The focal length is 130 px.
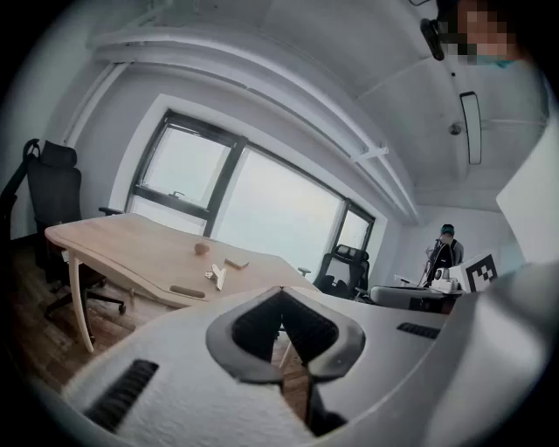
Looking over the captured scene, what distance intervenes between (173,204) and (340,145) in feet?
5.736

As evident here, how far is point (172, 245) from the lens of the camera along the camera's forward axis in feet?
1.950

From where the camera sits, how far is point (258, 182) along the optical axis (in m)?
1.431

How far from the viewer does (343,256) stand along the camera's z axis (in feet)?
5.176

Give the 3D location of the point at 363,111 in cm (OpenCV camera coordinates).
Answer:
(75.4, -100.0, 84.8)

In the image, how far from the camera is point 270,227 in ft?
5.080

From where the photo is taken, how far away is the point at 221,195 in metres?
1.213

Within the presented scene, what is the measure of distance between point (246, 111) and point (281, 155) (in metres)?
0.596

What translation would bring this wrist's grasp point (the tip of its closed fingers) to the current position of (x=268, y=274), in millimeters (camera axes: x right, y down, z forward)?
(-73, 256, 635)

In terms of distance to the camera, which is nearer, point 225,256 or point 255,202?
point 225,256

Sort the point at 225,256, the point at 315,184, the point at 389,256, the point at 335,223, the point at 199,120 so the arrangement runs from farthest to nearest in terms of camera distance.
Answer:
the point at 389,256 > the point at 335,223 > the point at 315,184 > the point at 199,120 > the point at 225,256

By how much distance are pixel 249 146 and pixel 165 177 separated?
93.2 centimetres

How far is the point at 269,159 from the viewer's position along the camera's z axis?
1.437 meters

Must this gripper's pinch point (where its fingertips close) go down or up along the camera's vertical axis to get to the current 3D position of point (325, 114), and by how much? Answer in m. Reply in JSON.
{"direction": "up", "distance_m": 0.971}

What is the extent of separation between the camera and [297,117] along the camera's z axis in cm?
100.4

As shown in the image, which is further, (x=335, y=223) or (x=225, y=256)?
(x=335, y=223)

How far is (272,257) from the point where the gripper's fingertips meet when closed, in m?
1.050

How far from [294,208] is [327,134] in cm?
90.9

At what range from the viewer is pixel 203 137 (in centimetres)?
109.2

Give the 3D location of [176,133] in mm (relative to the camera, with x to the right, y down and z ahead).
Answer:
(-1057, -922, 993)

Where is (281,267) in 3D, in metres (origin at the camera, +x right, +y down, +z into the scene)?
(0.015, 0.339, 0.955)

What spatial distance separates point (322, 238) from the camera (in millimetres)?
1882

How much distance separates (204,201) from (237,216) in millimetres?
372

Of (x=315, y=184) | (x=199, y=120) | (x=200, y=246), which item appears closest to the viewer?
(x=200, y=246)

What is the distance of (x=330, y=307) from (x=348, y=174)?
1784mm

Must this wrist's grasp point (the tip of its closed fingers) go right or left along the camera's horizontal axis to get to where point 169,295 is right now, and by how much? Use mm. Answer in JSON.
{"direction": "left", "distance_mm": 336}

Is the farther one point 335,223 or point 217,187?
point 335,223
